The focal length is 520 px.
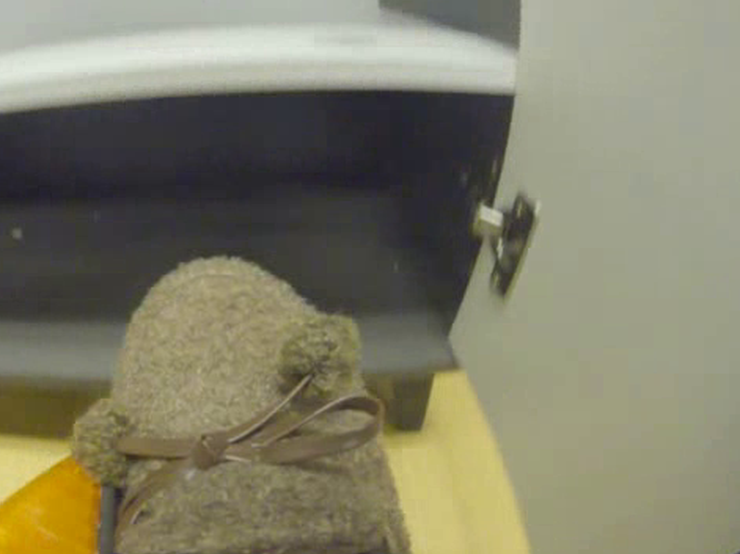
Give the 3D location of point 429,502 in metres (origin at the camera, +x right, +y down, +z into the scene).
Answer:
(0.070, 0.200, 0.373)

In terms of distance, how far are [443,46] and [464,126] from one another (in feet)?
0.227

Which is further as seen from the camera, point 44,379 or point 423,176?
point 423,176

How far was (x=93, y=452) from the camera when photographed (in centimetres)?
10.4

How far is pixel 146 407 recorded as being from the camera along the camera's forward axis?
116 millimetres

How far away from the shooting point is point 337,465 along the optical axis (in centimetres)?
11.3

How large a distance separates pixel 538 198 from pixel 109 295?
29.2cm

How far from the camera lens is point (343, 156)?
506mm

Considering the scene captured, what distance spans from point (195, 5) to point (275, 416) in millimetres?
445

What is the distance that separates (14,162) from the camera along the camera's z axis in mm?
398

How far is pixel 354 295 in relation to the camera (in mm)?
370

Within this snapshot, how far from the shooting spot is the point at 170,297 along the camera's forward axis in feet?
0.499

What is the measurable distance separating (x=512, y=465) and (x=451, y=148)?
0.747ft

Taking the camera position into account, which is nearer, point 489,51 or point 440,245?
point 489,51

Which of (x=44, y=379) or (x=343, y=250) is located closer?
(x=44, y=379)

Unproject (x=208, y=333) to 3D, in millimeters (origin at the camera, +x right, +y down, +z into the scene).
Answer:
(-46, 19, 140)

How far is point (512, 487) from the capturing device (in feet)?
0.858

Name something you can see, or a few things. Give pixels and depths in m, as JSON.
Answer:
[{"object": "shoe cabinet", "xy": [126, 71], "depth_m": 0.173}]
